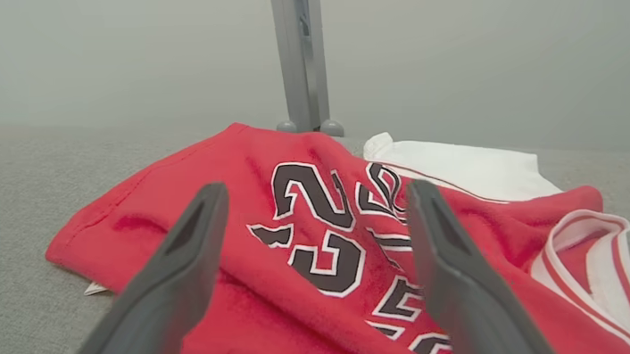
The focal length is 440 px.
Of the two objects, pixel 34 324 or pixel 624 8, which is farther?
pixel 624 8

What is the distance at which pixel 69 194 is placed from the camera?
348 millimetres

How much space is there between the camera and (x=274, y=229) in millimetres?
272

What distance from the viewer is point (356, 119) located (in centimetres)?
70.1

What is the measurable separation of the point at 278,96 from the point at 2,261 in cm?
48.7

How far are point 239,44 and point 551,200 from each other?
0.54 m

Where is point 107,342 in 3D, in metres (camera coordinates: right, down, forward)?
(-0.030, 0.024, 0.063)

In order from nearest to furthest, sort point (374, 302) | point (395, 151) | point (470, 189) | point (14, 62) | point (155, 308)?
point (155, 308)
point (374, 302)
point (470, 189)
point (395, 151)
point (14, 62)

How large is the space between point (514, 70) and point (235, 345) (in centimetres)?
53.4

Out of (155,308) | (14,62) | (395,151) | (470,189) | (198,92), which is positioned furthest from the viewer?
(14,62)

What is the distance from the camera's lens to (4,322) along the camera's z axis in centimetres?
23.9

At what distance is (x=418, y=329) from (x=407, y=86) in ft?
1.60

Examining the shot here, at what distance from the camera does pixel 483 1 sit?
0.55 meters

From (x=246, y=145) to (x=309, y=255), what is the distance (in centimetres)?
12.2

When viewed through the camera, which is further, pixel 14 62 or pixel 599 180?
pixel 14 62

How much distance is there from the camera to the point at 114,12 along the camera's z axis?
2.334 feet

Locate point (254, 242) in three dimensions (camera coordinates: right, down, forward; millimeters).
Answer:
(-34, 37, 246)

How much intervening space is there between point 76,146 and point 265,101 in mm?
336

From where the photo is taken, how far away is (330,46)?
646 millimetres

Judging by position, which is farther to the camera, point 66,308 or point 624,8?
point 624,8

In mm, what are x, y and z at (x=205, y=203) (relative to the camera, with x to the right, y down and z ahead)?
(-24, 6, 96)

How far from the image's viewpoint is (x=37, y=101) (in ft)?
2.88

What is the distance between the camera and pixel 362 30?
0.62 meters
